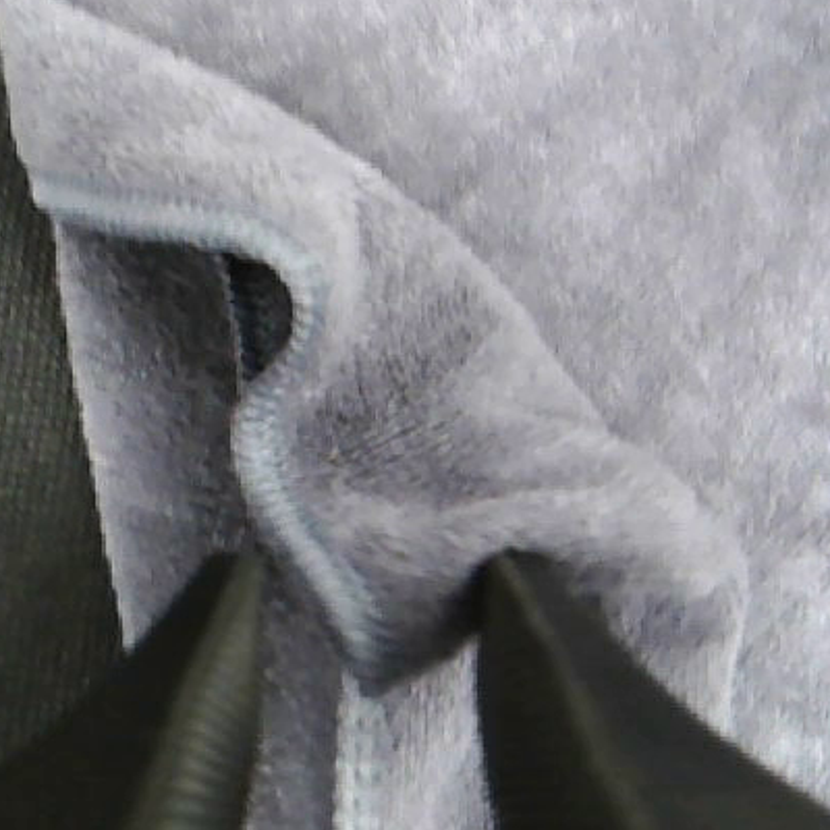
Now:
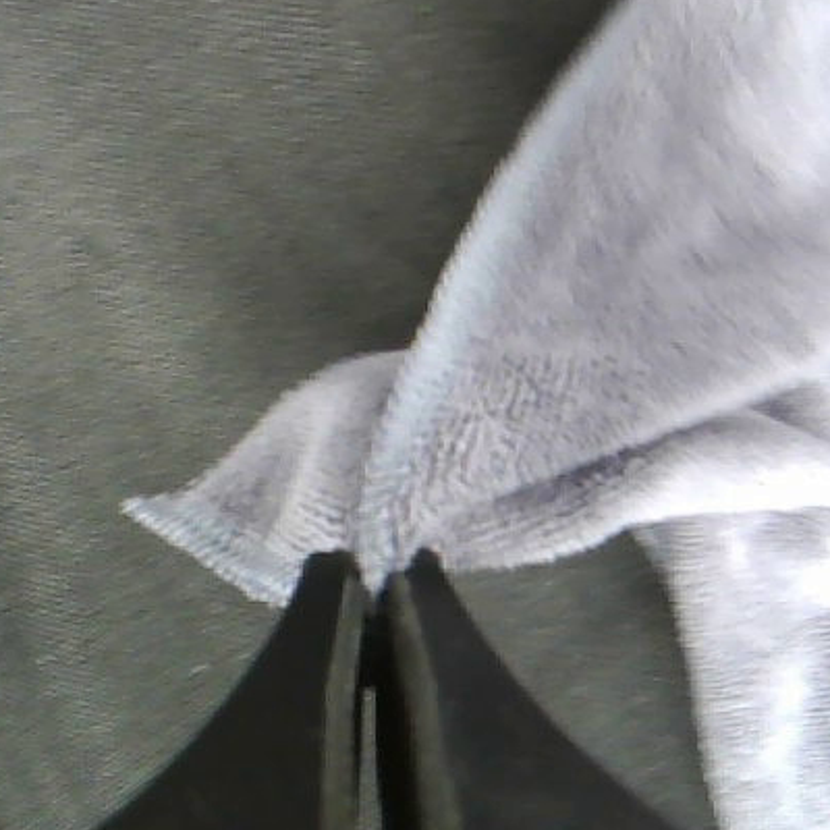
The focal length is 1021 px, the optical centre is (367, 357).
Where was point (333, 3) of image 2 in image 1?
out of view
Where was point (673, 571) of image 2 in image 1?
out of view
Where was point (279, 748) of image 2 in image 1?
on the gripper
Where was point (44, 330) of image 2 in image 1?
out of view
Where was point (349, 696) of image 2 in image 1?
on the gripper
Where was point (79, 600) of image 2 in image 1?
out of view
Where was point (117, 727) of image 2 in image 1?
out of view
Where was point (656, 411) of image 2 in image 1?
out of view
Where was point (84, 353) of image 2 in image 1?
out of view
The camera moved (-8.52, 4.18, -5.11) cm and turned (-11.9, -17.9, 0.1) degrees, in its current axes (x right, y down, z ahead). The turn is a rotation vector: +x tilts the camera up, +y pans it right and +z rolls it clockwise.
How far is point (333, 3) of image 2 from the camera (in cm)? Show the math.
Same point in image 1: out of view, so can't triangulate
Depth by eye ~ 22.7 cm
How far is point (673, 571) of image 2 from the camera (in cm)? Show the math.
Same point in image 1: out of view, so can't triangulate
Depth by eye ~ 21.9 cm
